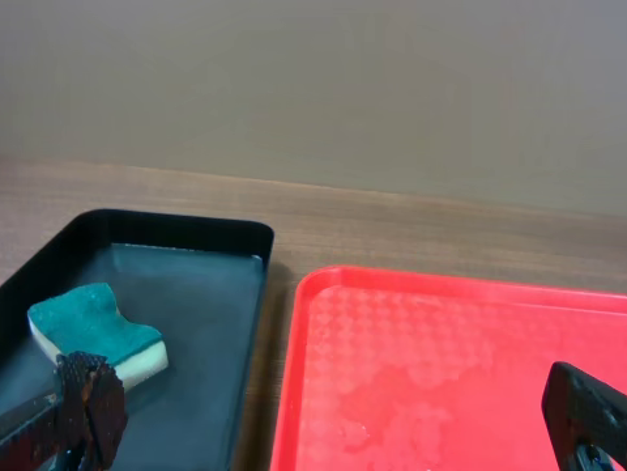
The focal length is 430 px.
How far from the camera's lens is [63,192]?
0.528 m

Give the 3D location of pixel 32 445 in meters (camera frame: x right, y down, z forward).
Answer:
(-0.046, 0.034, 0.071)

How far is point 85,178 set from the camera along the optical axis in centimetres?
57.0

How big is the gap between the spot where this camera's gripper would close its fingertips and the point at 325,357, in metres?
0.235

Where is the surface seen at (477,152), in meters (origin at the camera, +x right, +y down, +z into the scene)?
(0.232, -0.117, 0.589)

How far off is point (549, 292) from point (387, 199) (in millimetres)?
252

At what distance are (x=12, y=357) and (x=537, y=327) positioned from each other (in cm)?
41.7

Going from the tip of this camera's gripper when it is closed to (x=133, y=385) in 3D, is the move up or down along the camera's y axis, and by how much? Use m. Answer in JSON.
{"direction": "down", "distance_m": 0.063}

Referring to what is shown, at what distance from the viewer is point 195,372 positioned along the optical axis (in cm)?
29.9

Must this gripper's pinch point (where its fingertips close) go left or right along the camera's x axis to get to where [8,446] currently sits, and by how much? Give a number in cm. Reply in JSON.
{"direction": "left", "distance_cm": 5.0}

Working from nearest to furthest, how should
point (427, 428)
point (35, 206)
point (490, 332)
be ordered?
point (427, 428), point (490, 332), point (35, 206)

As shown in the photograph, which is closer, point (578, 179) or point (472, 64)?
point (472, 64)

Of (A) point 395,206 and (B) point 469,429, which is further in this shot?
(A) point 395,206

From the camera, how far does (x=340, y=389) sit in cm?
29.9

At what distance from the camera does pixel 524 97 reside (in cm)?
54.9

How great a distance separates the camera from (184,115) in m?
0.580

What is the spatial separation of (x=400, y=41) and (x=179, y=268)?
37.8 cm

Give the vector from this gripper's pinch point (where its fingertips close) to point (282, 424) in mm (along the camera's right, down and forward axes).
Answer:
(-22, 79, 159)

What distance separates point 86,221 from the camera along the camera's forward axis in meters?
0.402

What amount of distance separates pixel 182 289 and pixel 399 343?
0.191m

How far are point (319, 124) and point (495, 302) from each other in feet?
1.068

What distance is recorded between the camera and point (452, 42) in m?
0.521

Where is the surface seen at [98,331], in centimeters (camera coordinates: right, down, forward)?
(-14.1, 6.3, 28.5)

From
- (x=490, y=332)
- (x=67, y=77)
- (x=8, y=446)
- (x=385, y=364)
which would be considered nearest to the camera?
(x=8, y=446)

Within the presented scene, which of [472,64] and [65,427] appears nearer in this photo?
[65,427]

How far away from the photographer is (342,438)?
0.265 metres

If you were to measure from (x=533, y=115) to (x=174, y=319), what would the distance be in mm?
518
